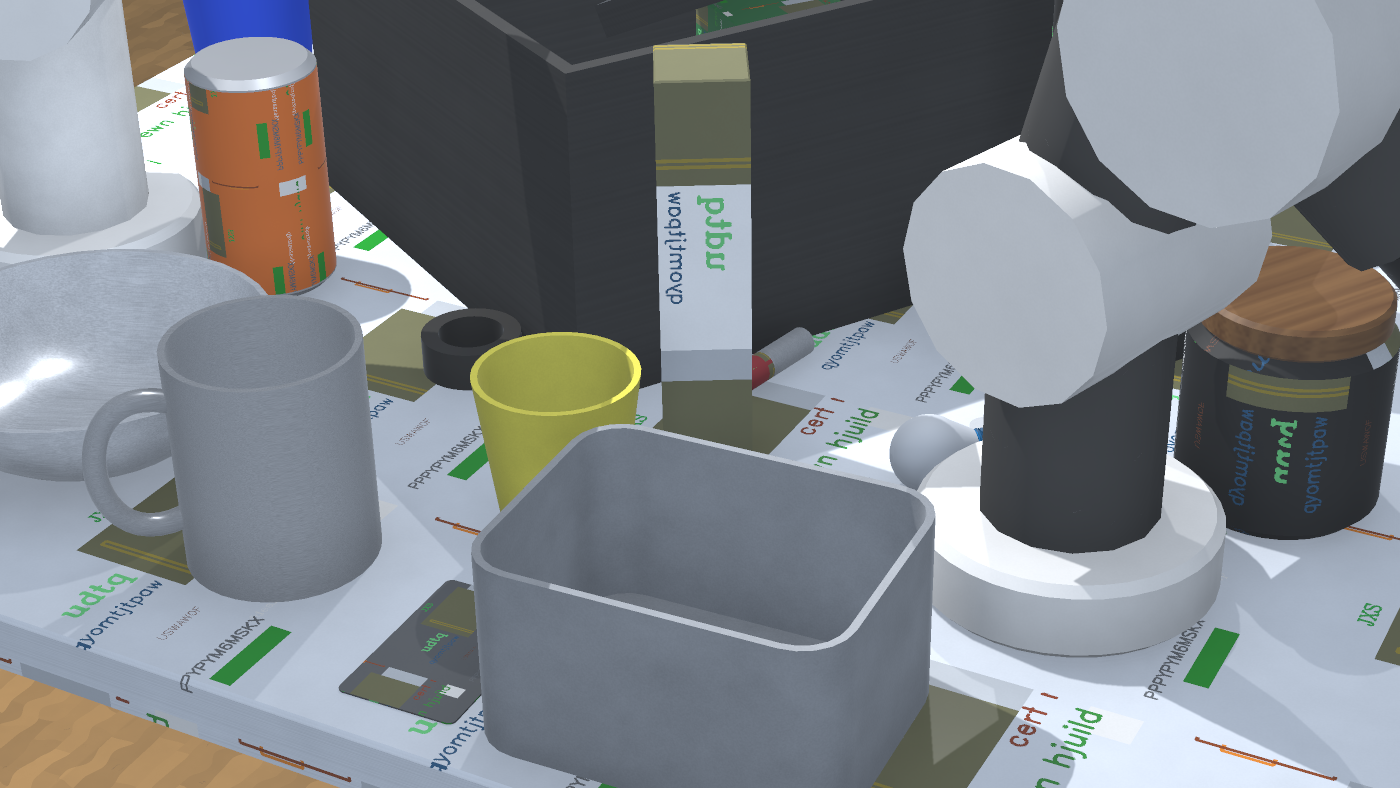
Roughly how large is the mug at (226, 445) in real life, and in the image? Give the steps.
Physical size ≈ 12.6 cm
Endpoints: (213, 305), (241, 599)
Size in the image = √((241 − 213)² + (599 − 305)²) = 295 px
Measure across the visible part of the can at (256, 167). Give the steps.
Physical size ≈ 6.5 cm
Endpoints: (197, 173), (326, 161)
Size in the image = √((326 − 197)² + (173 − 161)²) = 130 px
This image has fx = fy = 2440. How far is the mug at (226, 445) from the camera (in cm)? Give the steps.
Depth = focal length × physical size ÷ size in the image = 2440 × 12.6 ÷ 295 = 104.2 cm
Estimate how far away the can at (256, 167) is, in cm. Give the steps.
Depth = focal length × physical size ÷ size in the image = 2440 × 6.5 ÷ 130 = 122.0 cm
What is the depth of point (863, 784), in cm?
90.2
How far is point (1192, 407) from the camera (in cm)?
104.9
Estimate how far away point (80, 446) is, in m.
1.053
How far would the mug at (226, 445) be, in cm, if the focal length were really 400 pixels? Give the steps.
Depth = focal length × physical size ÷ size in the image = 400 × 12.6 ÷ 295 = 17.1 cm
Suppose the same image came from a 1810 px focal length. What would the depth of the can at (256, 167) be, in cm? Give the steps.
Depth = focal length × physical size ÷ size in the image = 1810 × 6.5 ÷ 130 = 90.5 cm
